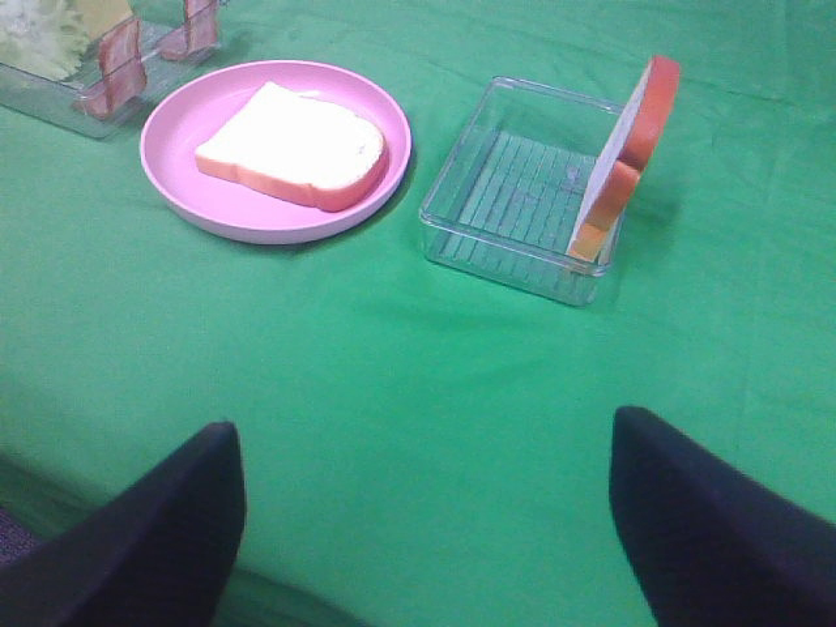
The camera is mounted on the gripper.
**Could you figure out which of the slice at (634, 137) and the bread at (301, 149) is farther away?**
bread

**What's the z-distance of the plate from the camera (millimeters)? Leave out the unit.**
490

**the bread at (301, 149) how wide
[millimeters] Leave out the unit.**
131

